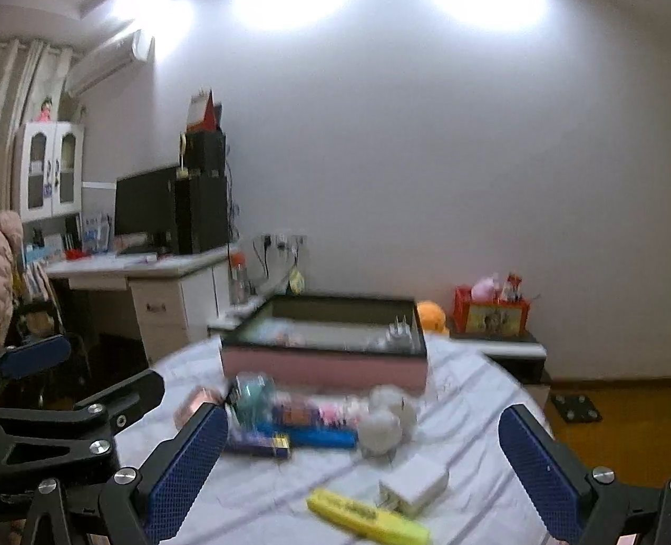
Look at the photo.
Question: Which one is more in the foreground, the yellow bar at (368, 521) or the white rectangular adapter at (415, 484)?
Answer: The yellow bar.

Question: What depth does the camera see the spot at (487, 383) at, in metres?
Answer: 0.39 m.

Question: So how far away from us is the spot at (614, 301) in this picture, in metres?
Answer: 1.30 m.

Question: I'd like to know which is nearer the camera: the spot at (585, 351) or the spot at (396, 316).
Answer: The spot at (396, 316).

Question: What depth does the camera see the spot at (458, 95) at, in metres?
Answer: 1.29 m.

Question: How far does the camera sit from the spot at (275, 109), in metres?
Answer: 1.47 m.

